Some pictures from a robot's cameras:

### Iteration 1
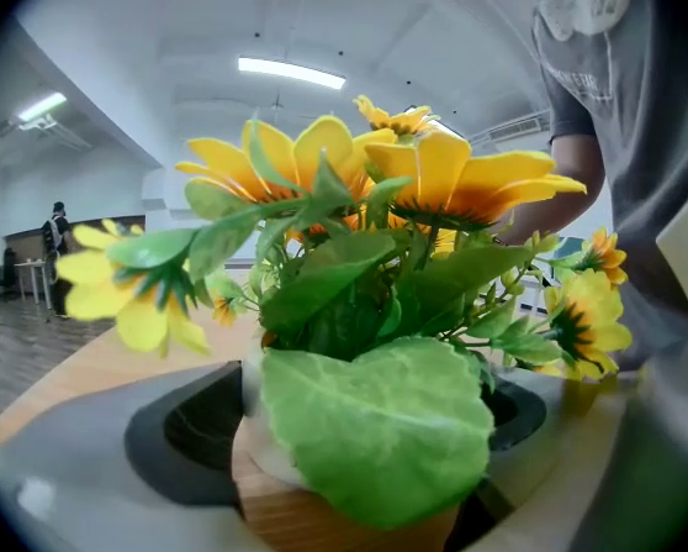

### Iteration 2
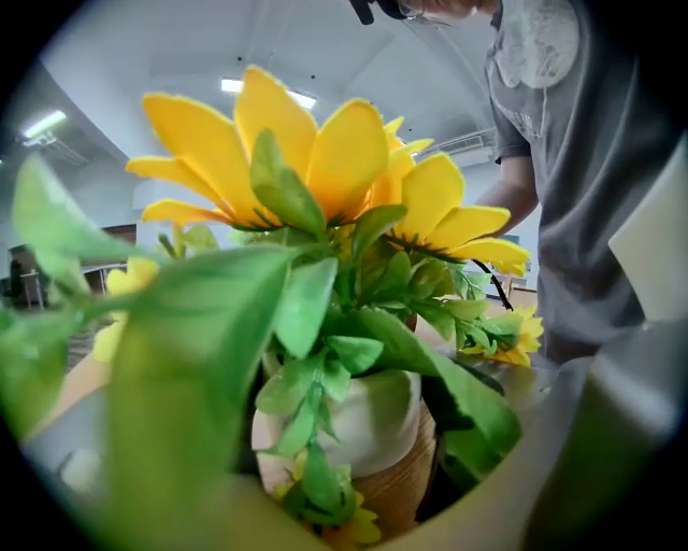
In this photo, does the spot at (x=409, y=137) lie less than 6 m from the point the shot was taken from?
Yes.

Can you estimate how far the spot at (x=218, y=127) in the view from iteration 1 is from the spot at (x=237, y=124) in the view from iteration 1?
0.32 m.

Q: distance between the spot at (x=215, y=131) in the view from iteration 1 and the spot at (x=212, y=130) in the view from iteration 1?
0.05 m.

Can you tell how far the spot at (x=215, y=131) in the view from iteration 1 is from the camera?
2.28 m.

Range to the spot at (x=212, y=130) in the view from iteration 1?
2.25 m.

